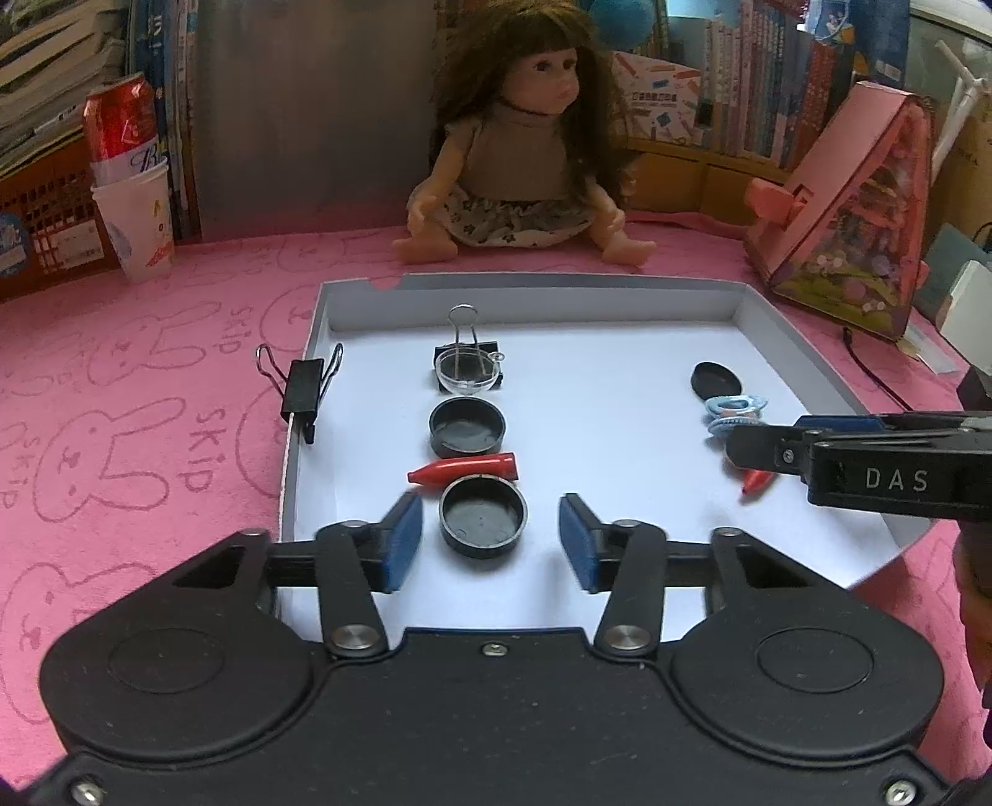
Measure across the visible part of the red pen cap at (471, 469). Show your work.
True size ≈ 4.5 cm
Endpoints: (407, 475), (516, 466)
Size in the image = sqrt((516 - 407)^2 + (475 - 466)^2) = 109 px
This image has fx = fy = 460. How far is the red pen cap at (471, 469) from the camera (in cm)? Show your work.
Distance from the camera = focal length * true size / size in the image = 460 * 4.5 / 109 = 19.0 cm
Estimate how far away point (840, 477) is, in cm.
12.0
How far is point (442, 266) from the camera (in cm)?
34.9
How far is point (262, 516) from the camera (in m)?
0.17
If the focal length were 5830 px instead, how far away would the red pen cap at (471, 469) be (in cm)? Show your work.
Distance from the camera = focal length * true size / size in the image = 5830 * 4.5 / 109 = 240.7 cm
